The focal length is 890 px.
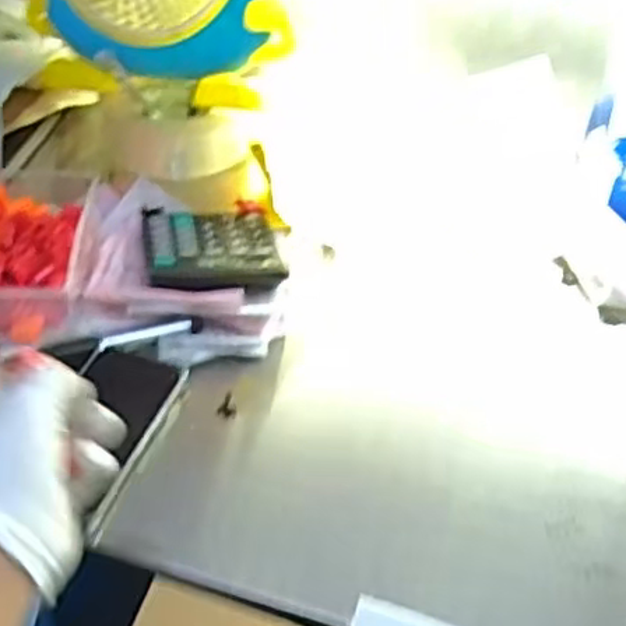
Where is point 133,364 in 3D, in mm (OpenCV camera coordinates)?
(-140, 40, 683)

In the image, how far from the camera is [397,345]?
0.88 meters

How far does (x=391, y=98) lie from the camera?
873 millimetres

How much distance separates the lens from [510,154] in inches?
34.44

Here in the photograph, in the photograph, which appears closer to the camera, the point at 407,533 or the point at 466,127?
the point at 407,533

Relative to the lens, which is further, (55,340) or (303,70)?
(303,70)

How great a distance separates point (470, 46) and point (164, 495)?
52.1 centimetres

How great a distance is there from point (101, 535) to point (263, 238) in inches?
12.56

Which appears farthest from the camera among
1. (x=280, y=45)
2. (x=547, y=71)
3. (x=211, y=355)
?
(x=547, y=71)

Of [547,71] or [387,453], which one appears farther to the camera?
[547,71]

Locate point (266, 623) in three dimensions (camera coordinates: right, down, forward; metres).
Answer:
(-0.028, 0.185, 0.526)

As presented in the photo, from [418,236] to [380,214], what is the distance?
1.70 inches

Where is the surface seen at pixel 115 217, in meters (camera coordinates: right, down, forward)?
(-0.185, -0.090, 0.817)

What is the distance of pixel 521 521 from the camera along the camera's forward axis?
23.77 inches

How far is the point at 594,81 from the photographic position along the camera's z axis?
2.787 feet

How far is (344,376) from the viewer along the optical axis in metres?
0.87

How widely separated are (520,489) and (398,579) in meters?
0.11

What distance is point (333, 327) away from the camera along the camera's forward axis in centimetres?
87.6

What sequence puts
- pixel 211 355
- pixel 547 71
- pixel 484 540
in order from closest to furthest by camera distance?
pixel 484 540 < pixel 211 355 < pixel 547 71

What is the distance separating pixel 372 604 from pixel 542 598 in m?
0.13

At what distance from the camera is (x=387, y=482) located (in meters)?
0.63

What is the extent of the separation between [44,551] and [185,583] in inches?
6.55

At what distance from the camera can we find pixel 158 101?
0.87 meters
